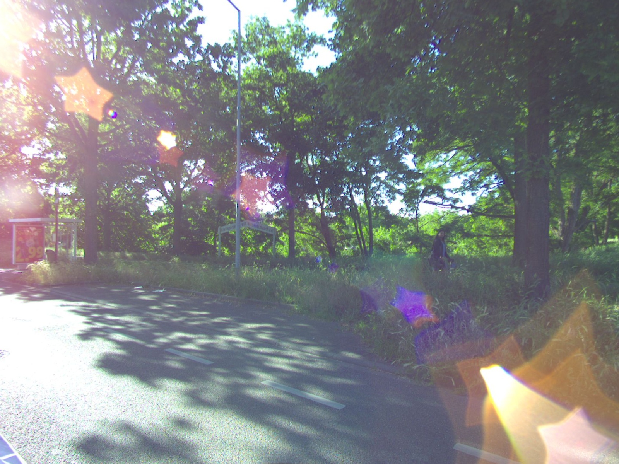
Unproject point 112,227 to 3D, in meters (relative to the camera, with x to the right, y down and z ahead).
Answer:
(-16.85, -0.39, 31.88)

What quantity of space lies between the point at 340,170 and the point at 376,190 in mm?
6022

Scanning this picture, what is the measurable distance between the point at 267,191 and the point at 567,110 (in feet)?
48.3

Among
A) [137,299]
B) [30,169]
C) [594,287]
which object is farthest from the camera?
[30,169]

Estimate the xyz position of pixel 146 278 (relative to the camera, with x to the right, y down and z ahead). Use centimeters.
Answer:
(-524, 145, 1207)

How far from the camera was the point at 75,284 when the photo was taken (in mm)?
12124

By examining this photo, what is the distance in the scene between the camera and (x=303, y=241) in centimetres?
2996

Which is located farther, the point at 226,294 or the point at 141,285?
the point at 141,285

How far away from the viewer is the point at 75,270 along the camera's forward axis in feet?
42.2

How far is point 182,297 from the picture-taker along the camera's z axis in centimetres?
1005

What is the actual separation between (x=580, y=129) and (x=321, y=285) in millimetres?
5587

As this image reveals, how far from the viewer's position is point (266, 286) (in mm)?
9704

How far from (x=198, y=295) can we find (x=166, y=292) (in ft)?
4.83

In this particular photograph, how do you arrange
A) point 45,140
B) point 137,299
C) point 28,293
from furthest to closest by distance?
point 45,140 > point 28,293 > point 137,299

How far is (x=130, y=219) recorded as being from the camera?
109 ft

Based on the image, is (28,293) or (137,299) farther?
(28,293)

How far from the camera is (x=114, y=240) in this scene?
103 feet

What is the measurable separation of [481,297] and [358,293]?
2.24 meters

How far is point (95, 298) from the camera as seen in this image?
9.78 meters

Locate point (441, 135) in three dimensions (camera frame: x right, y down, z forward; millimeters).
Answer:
(2811, -2006, 8491)

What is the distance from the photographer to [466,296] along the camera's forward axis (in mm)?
5550

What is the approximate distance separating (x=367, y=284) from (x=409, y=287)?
1.48m

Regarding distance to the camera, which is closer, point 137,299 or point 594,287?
point 594,287
